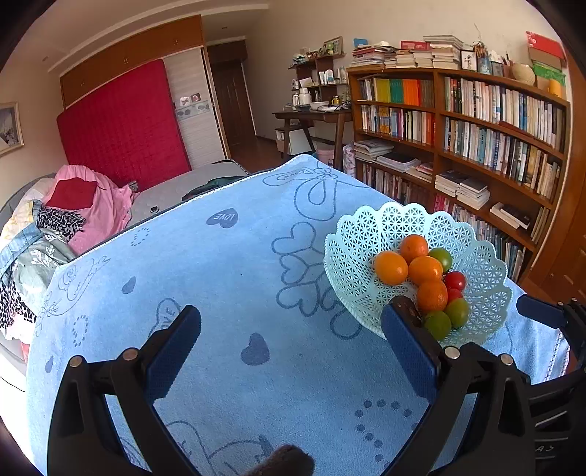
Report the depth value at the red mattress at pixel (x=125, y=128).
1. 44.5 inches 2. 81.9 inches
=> 2
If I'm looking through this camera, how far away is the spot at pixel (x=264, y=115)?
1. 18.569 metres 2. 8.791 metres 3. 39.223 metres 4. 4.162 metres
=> 4
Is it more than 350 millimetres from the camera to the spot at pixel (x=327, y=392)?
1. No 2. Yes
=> 1
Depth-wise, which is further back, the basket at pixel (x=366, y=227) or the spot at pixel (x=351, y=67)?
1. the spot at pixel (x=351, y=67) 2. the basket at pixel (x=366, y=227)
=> 1
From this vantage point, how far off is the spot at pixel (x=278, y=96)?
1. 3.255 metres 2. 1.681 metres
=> 1
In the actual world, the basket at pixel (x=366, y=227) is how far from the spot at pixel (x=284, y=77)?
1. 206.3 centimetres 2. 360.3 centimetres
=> 2
